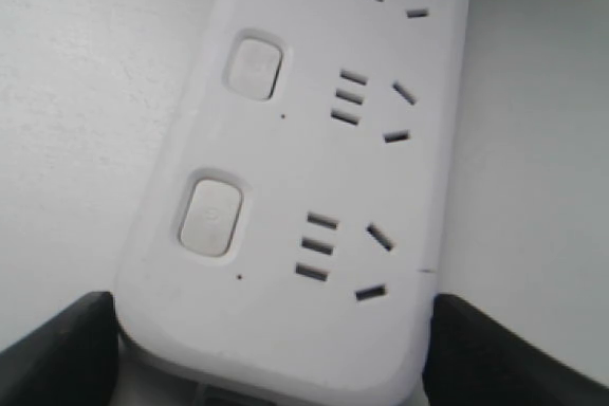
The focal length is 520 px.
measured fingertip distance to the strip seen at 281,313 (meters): 0.023
